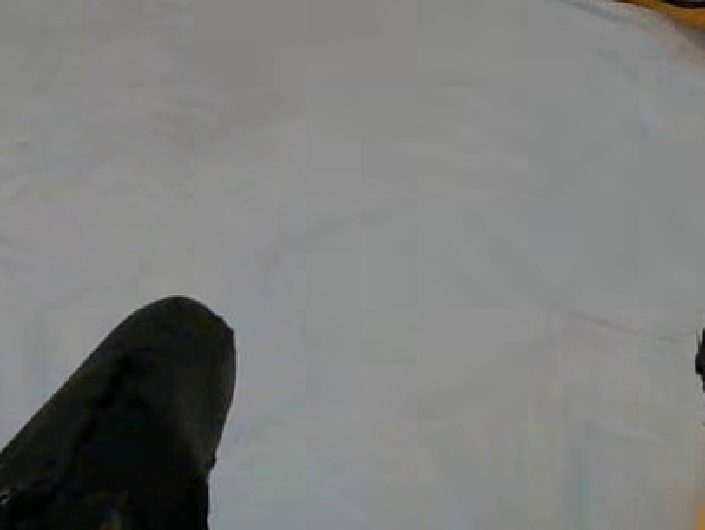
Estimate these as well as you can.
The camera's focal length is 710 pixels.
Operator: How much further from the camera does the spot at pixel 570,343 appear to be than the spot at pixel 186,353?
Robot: 20.4 cm more distance.
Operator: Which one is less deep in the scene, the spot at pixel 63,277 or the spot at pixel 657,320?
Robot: The spot at pixel 657,320 is in front.
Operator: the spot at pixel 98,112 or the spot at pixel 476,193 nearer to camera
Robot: Should be the spot at pixel 476,193.
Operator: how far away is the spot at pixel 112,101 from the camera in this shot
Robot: The depth is 47.4 cm.
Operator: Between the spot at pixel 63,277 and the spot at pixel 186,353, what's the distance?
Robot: Around 28.4 cm.
